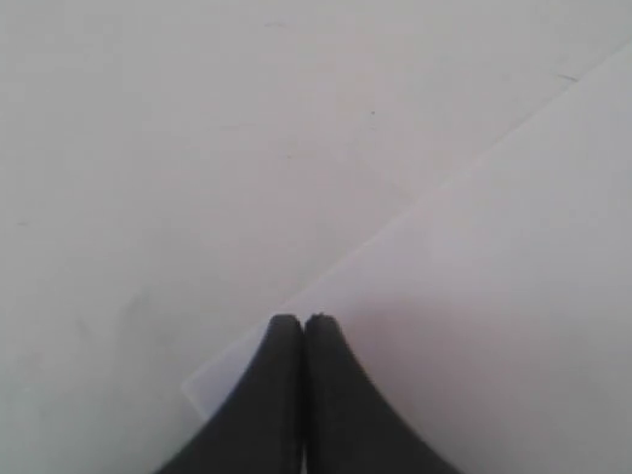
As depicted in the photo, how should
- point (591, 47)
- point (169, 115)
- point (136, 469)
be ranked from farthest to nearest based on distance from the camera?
point (591, 47)
point (169, 115)
point (136, 469)

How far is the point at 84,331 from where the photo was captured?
0.118 m

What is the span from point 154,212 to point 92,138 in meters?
0.023

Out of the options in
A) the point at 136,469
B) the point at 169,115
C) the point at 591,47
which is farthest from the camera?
the point at 591,47

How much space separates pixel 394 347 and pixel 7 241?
0.087 m

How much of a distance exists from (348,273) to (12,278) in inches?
2.91

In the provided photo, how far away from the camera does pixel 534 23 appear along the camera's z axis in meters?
0.219

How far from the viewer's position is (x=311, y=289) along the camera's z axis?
0.141 meters

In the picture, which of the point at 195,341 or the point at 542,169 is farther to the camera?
the point at 542,169

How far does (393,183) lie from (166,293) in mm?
70

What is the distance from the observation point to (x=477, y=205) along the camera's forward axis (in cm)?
17.2

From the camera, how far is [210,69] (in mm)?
157

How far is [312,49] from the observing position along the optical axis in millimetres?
174

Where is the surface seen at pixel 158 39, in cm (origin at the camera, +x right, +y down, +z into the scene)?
(-4.2, -5.2, 15.5)

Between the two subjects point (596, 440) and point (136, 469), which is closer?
point (136, 469)

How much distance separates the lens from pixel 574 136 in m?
0.200

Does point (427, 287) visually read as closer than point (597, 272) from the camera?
Yes

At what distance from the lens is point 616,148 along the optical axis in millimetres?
205

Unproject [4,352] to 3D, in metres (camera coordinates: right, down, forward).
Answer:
(-0.058, 0.021, 0.112)

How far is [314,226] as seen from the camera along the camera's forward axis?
149mm

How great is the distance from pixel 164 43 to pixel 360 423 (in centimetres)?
11.6

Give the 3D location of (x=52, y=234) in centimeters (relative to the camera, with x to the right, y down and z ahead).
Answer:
(-5.5, -0.1, 12.4)

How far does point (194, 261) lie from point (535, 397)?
0.089m
